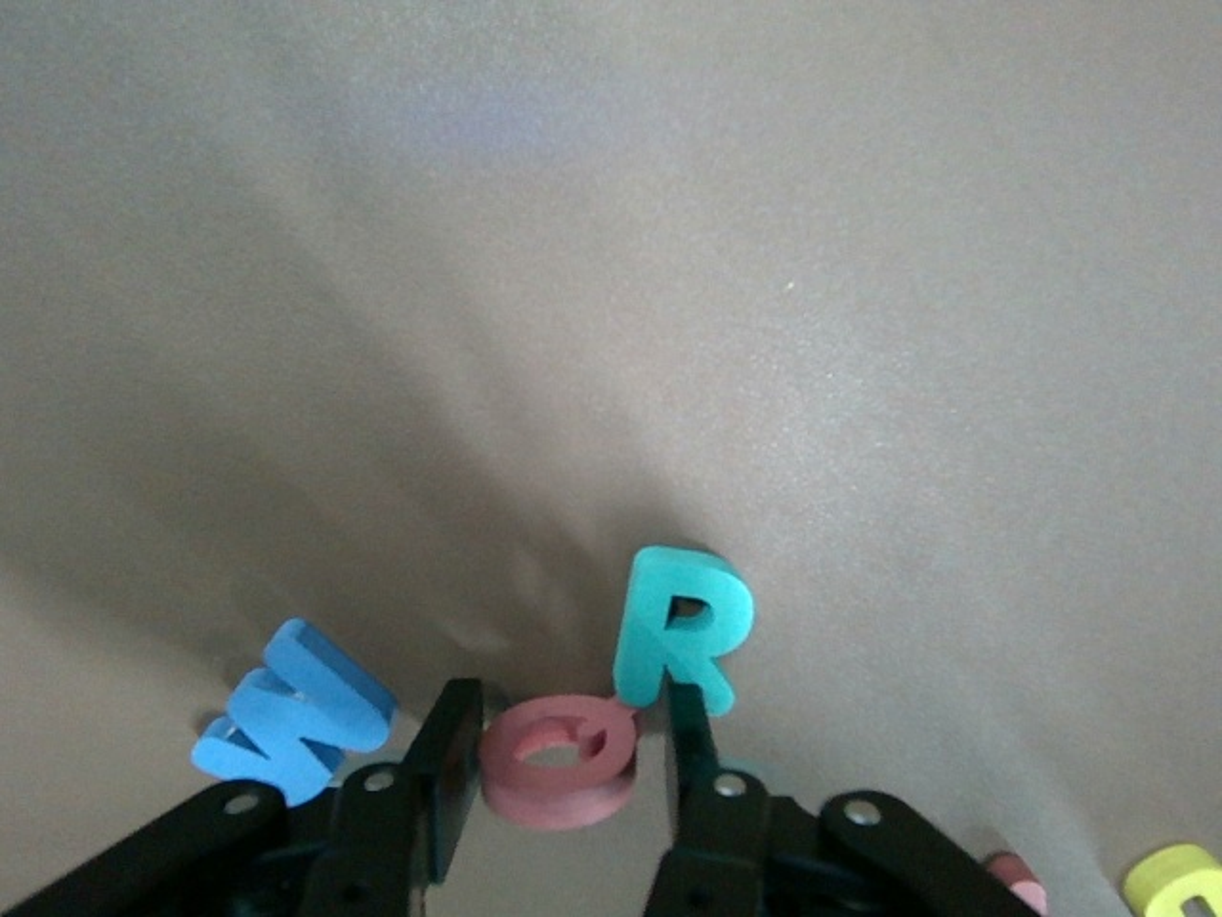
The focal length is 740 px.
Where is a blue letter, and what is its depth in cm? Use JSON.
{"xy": [659, 640], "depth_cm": 15.0}
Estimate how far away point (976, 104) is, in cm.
13.2
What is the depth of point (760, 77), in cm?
12.9
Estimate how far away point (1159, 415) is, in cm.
15.0
